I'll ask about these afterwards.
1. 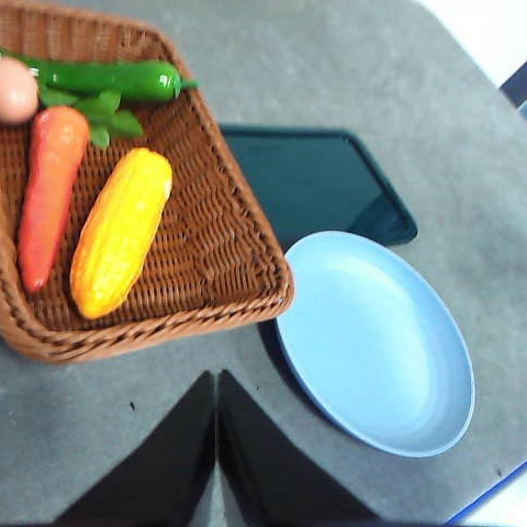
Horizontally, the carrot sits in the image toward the left.
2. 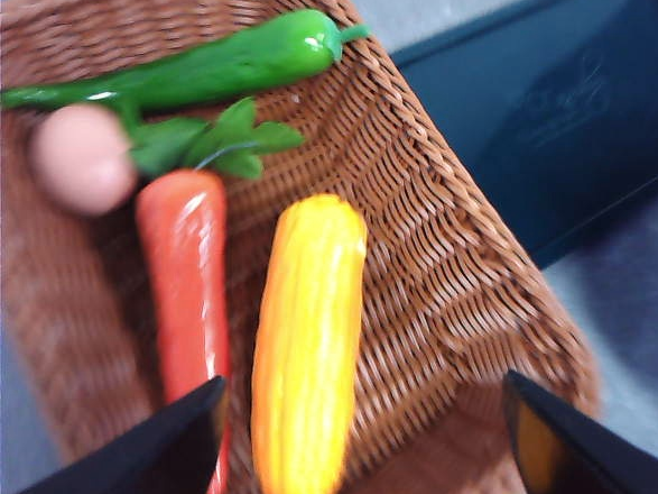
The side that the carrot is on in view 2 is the left.
